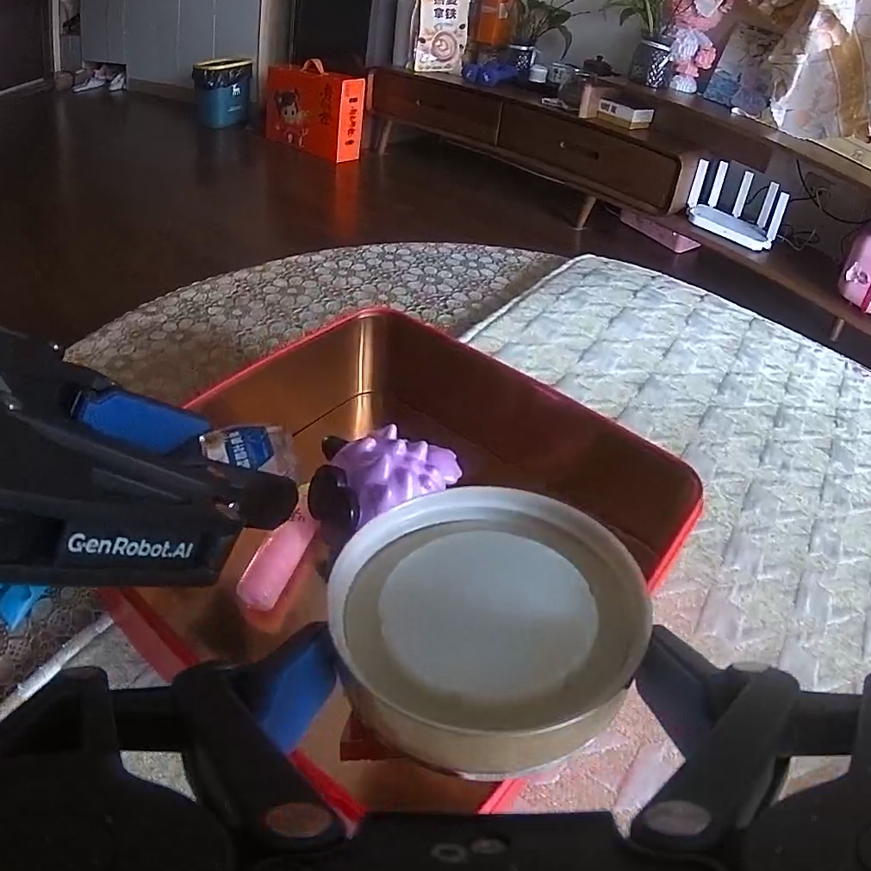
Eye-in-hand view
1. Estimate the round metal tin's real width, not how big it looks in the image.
Maybe 65 mm.
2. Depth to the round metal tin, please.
134 mm from the camera.
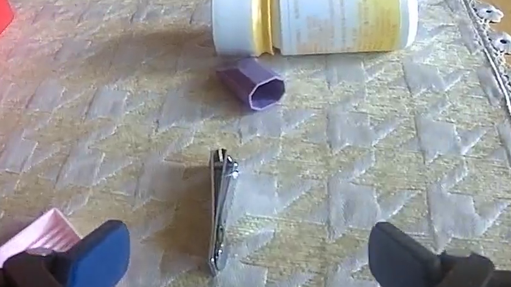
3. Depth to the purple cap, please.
235 mm from the camera.
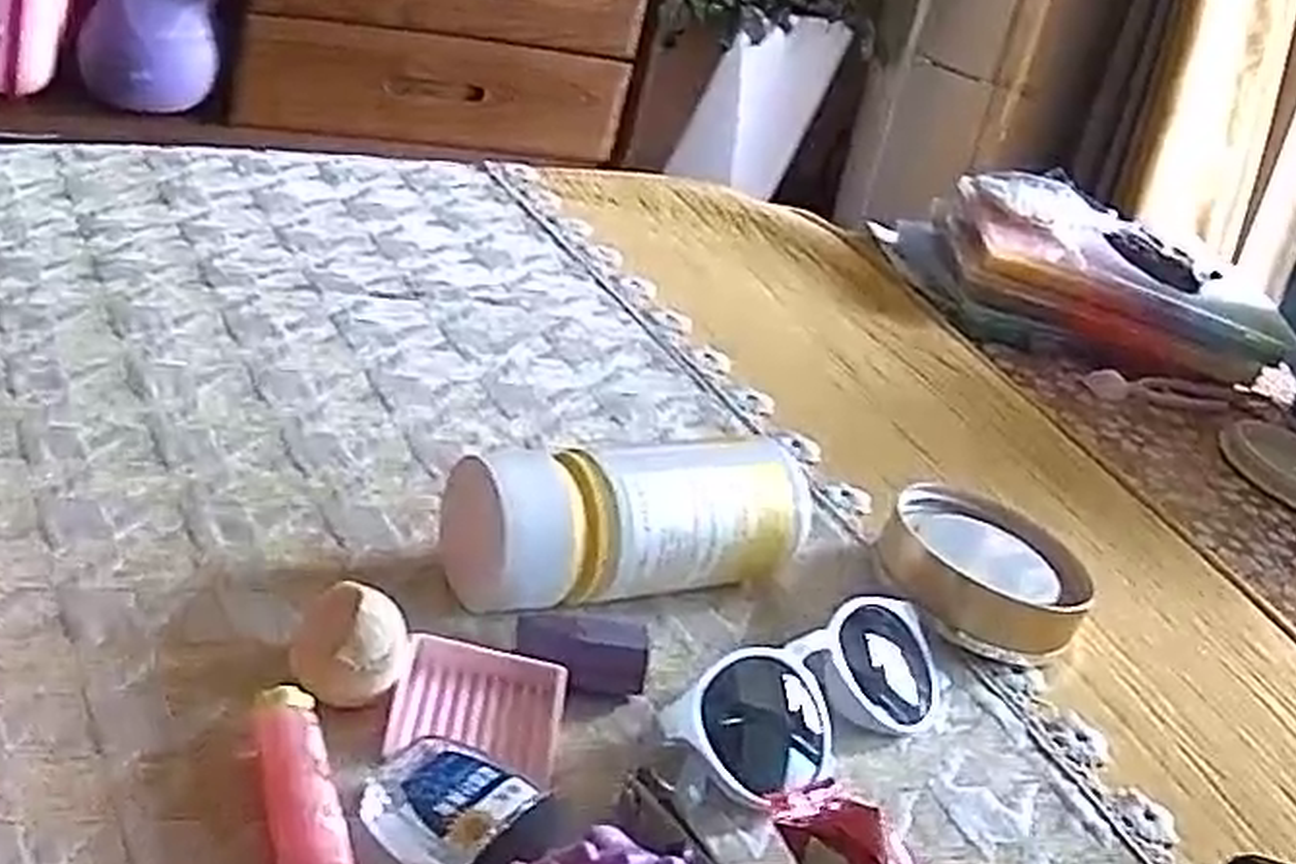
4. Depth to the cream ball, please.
361 mm from the camera.
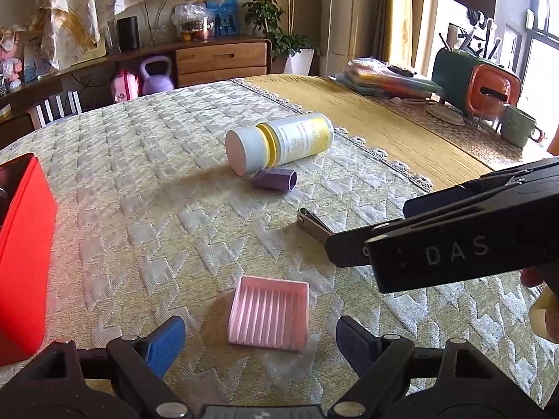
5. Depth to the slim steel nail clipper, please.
218 mm from the camera.
